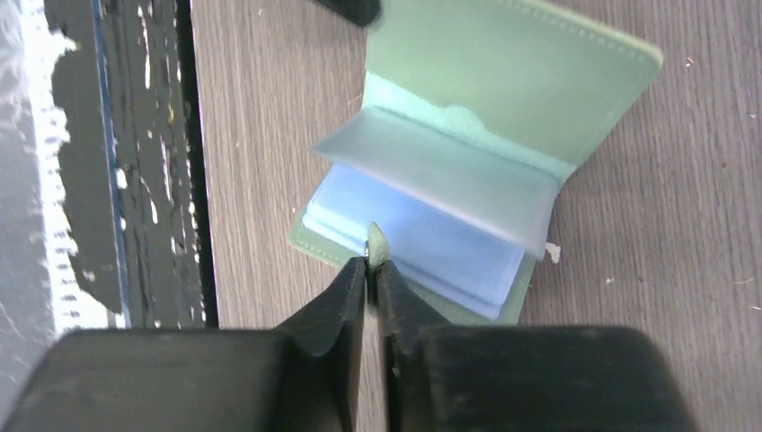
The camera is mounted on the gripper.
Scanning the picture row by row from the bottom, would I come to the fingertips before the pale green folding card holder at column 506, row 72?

yes

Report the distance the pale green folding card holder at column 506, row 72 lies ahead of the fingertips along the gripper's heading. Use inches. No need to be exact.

~2 inches

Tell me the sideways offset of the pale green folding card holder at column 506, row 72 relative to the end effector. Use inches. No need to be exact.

2 inches right

